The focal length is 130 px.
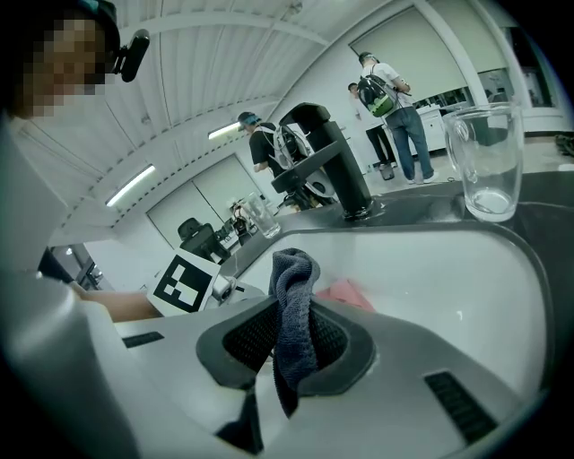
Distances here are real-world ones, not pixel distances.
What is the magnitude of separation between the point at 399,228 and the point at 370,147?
314.3 cm

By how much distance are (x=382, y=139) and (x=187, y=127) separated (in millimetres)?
3573

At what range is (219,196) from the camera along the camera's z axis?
3.95 meters

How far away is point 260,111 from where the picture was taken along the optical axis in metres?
3.00

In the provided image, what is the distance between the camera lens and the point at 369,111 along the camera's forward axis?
178.2cm

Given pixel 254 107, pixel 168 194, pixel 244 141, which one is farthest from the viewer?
pixel 244 141

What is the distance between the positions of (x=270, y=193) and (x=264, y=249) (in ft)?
15.18

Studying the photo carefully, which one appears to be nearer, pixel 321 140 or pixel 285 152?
pixel 321 140

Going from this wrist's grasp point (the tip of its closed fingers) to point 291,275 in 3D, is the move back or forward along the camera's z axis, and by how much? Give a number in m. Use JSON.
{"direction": "back", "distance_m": 0.019}

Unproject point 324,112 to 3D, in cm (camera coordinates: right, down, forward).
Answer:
(4.9, -15.8, 14.8)

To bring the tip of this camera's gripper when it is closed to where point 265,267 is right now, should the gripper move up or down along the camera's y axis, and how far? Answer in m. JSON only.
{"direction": "down", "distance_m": 0.039}

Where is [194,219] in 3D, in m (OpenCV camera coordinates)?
(-1.246, -0.118, 1.583)

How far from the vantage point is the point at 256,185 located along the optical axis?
180.44 inches

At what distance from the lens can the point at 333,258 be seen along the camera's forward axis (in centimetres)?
19.5

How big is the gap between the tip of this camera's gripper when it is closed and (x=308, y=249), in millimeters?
157

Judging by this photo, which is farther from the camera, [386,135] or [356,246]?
[386,135]

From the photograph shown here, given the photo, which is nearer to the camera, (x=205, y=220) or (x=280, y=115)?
(x=280, y=115)

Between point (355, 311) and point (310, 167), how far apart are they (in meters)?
0.12

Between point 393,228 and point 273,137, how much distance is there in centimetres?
131.4

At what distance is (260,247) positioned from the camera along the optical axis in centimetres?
38.9

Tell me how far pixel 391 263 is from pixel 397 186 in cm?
210.7

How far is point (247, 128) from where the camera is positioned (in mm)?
1154

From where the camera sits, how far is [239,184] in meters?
4.27

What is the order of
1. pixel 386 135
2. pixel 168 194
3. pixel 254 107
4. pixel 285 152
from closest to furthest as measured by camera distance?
pixel 285 152 < pixel 386 135 < pixel 254 107 < pixel 168 194

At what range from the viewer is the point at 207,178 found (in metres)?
3.69

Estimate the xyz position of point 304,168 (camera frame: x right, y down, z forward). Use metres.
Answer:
(0.015, -0.055, 0.117)

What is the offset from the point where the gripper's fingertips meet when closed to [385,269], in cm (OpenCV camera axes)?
(11.0, -0.9, 1.6)
